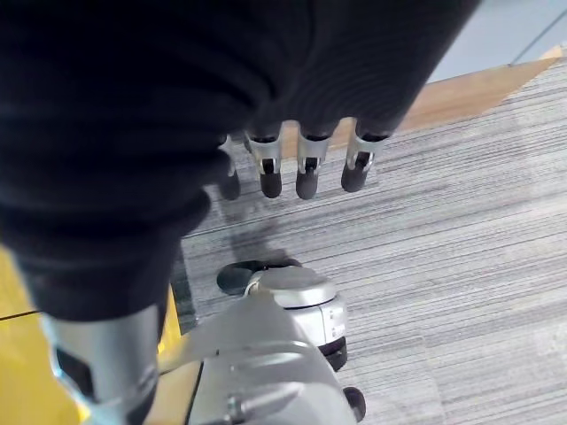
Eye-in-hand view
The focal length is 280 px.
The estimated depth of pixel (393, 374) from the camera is 59.2 centimetres.
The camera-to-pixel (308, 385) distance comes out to 12.5 centimetres.
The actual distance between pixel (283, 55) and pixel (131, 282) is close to 6.0 centimetres.
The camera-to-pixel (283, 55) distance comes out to 6.2 centimetres.
